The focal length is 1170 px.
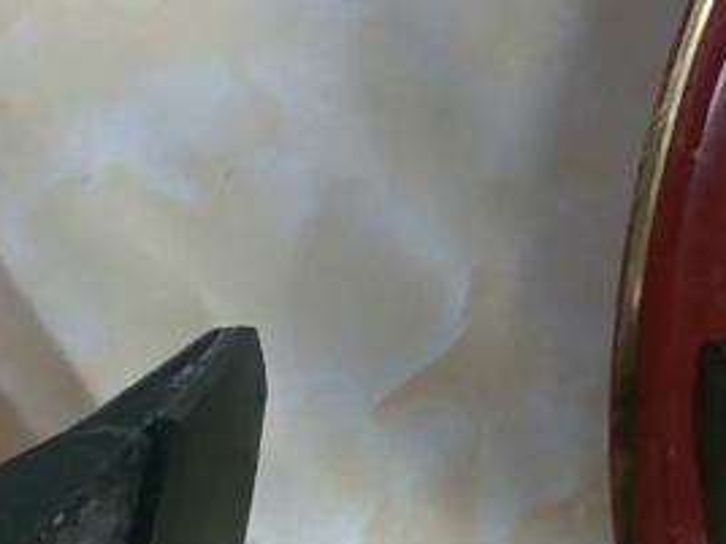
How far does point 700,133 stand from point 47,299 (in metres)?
0.096

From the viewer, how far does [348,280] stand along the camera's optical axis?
170mm

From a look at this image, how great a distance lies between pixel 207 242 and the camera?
171 millimetres

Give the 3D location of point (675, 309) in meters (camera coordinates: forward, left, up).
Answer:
(0.158, -0.043, -0.005)

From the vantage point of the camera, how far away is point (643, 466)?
0.156m

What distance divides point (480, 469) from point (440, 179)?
4.3 cm

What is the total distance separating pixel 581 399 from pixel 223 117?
2.57 inches

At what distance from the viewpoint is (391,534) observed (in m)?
0.175

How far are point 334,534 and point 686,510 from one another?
0.168 ft

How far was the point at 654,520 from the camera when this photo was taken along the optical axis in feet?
0.519

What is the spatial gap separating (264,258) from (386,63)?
33 millimetres

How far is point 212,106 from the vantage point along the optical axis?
0.551ft

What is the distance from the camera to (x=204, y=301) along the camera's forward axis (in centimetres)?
17.2

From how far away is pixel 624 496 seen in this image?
0.157 meters

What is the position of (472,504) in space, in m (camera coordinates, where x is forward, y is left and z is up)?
(0.173, -0.016, -0.034)

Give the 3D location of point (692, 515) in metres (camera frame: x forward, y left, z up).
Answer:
(0.164, -0.047, -0.034)

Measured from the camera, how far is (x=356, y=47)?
6.48 inches
